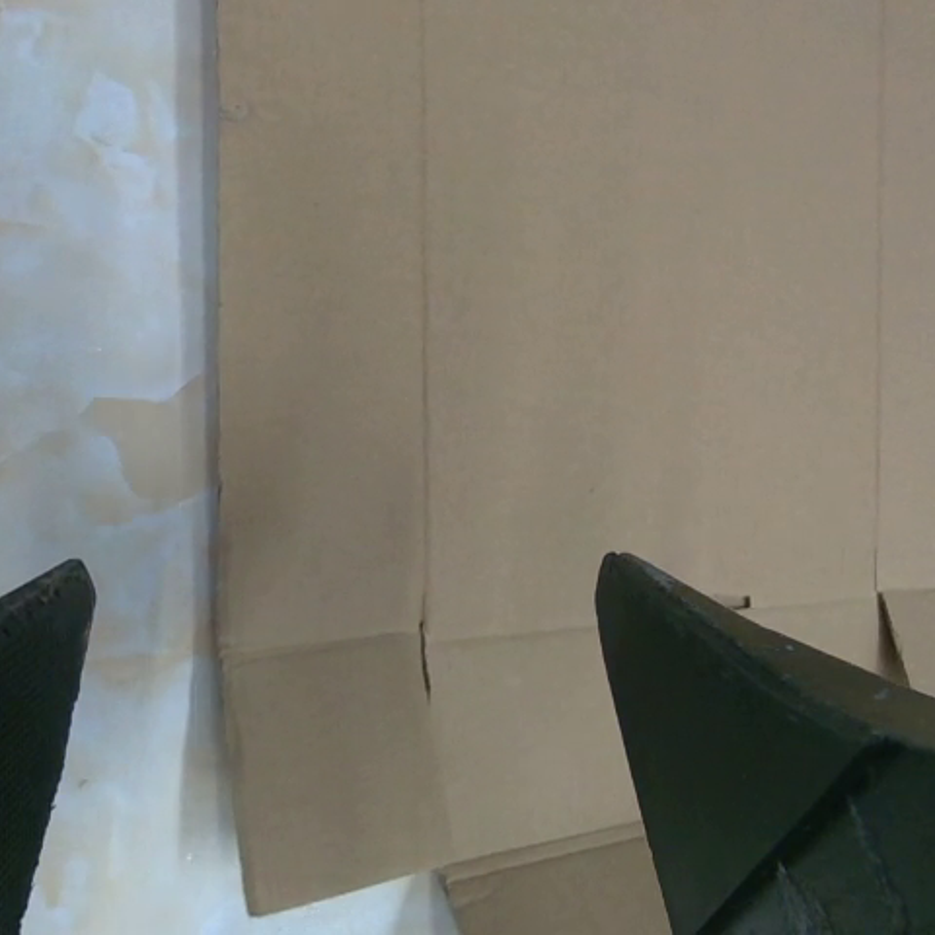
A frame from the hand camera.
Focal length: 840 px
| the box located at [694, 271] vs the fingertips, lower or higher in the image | higher |
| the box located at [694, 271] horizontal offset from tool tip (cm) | 11.3 to the right |
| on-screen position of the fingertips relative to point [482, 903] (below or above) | above |
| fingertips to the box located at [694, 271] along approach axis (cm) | 14.5 |
